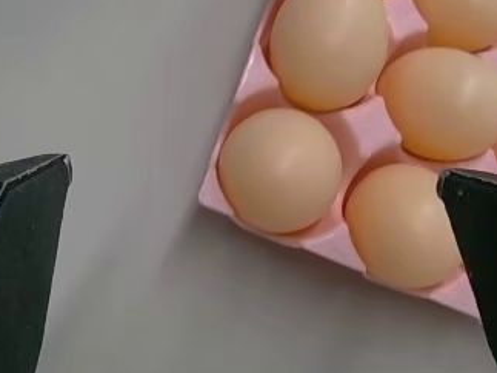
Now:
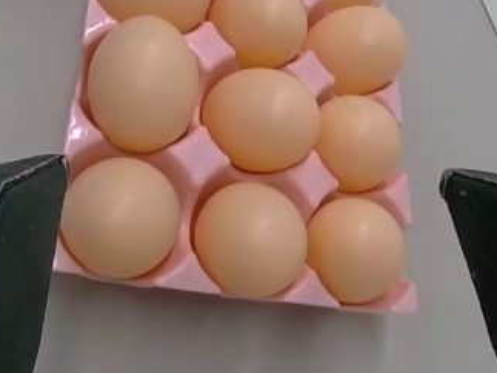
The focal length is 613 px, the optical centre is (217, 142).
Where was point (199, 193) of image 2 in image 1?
[362, 165]
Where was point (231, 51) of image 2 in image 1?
[424, 25]
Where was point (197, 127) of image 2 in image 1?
[374, 96]
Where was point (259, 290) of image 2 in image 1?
[406, 279]
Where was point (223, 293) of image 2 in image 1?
[367, 273]
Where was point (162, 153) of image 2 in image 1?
[335, 115]
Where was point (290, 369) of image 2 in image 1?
[413, 369]
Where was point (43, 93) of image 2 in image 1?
[219, 32]
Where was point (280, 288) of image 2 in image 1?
[429, 284]
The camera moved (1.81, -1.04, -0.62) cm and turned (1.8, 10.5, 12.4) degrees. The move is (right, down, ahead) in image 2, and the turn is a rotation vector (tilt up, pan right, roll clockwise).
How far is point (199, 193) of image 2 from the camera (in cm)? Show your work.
Same point in image 1: (362, 165)
Lens distortion: small
Corrected for the turn = (362, 165) rotated by (-1.8, -10.5, -12.4) degrees = (252, 164)
Shift in x = 252 - 199 = 53 px
Pixels from centre = 252 - 217 = 35 px
Depth = (focal length * move right - pixels from centre * move ahead) / shift = (613 * 1.81 - 35 * (-0.62)) / 53 = (1109.53 - (-21.7)) / 53 = 1131.23 / 53 = 21.3 cm
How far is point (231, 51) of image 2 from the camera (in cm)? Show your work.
Same point in image 1: (424, 25)
Lens distortion: small
Corrected for the turn = (424, 25) rotated by (-1.8, -10.5, -12.4) degrees = (279, 21)
Shift in x = 279 - 231 = 48 px
Pixels from centre = 279 - 217 = 62 px
Depth = (focal length * move right - pixels from centre * move ahead) / shift = (613 * 1.81 - 62 * (-0.62)) / 48 = (1109.53 - (-38.44)) / 48 = 1147.97 / 48 = 23.9 cm
